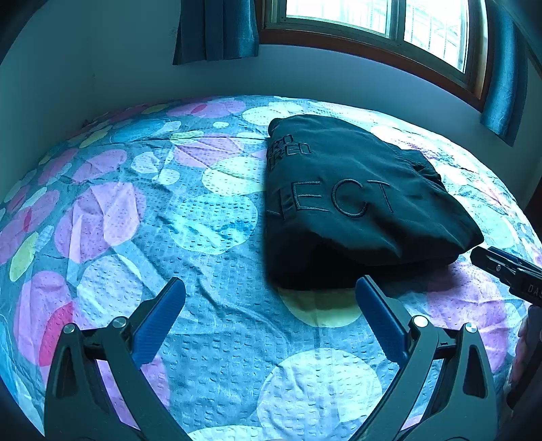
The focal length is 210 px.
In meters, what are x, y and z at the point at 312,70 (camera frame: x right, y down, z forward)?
(0.157, -0.563, 0.632)

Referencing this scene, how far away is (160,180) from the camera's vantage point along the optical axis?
0.912 ft

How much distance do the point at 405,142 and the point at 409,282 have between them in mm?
416

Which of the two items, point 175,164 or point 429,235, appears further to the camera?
point 175,164

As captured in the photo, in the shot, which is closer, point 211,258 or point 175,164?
point 211,258

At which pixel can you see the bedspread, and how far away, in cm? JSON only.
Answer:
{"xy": [190, 217], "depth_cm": 22.6}

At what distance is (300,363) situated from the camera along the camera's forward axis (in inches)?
4.76

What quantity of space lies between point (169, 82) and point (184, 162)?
65.3 cm

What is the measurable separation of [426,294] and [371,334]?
0.083m

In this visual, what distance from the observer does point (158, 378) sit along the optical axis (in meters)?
0.101

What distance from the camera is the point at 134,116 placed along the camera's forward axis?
0.512 metres

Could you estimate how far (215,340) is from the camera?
131 millimetres

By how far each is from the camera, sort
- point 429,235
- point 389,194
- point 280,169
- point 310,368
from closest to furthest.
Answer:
point 310,368
point 429,235
point 389,194
point 280,169

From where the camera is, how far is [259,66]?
0.634 meters

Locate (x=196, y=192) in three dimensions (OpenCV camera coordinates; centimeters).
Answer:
(-9.6, -3.6, 26.1)

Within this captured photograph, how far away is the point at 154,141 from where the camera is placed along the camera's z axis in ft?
1.204

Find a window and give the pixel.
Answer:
(372, 20)

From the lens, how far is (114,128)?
0.448 m

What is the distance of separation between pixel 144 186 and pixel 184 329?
0.223 metres

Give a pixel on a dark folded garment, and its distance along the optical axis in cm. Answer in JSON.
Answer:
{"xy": [356, 203], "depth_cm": 17.1}
